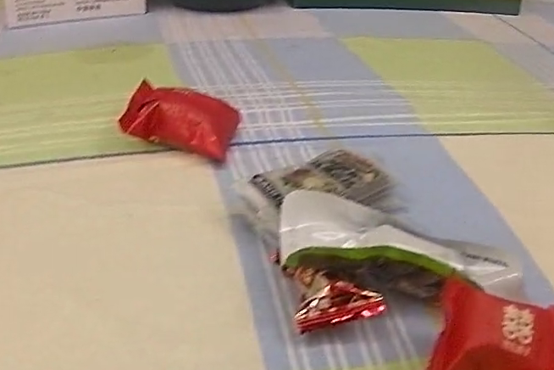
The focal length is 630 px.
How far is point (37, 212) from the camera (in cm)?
31.3
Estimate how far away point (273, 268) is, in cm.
28.3
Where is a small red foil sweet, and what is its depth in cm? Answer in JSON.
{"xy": [189, 120], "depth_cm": 34.5}
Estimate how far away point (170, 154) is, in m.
0.357
